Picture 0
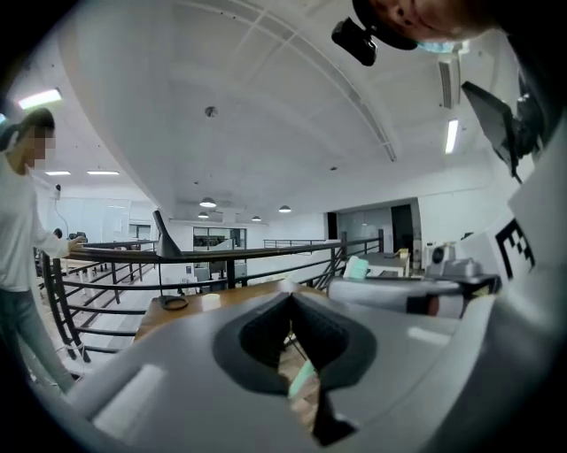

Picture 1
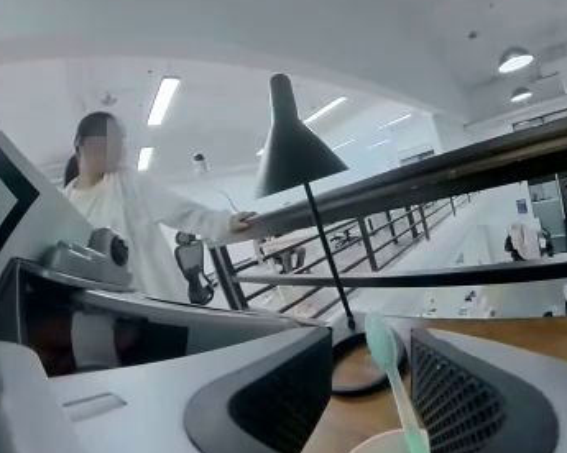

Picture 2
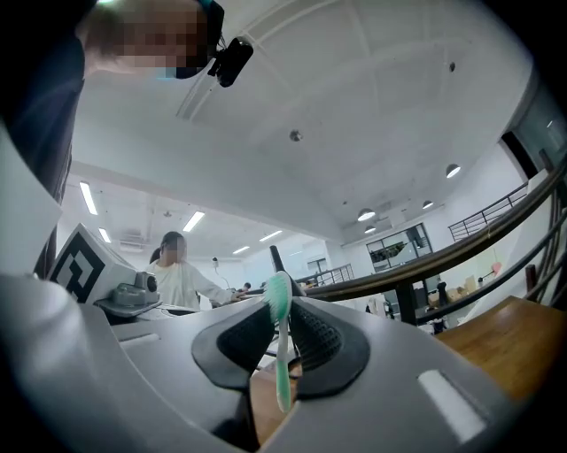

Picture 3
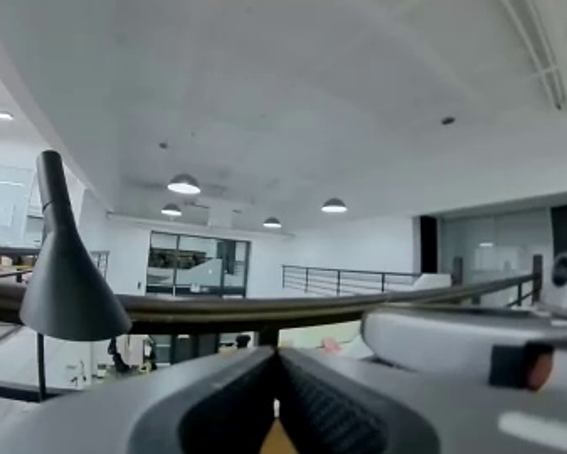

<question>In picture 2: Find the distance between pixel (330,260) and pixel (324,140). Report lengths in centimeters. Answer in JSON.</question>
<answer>{"result_cm": 422}</answer>
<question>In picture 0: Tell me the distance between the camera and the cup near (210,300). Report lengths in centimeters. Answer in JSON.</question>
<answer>{"result_cm": 51}</answer>
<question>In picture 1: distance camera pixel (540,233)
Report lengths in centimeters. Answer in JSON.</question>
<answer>{"result_cm": 418}</answer>
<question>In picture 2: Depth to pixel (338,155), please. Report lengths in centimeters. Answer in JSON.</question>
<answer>{"result_cm": 287}</answer>
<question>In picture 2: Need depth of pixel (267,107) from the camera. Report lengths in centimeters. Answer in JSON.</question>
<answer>{"result_cm": 171}</answer>
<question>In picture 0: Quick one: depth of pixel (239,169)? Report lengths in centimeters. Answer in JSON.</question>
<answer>{"result_cm": 413}</answer>
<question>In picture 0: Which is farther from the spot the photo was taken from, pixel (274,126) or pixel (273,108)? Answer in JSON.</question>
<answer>{"result": "pixel (274,126)"}</answer>
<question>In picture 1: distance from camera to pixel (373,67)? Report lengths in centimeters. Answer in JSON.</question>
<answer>{"result_cm": 237}</answer>
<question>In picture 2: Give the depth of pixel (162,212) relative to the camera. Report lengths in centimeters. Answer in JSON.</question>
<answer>{"result_cm": 325}</answer>
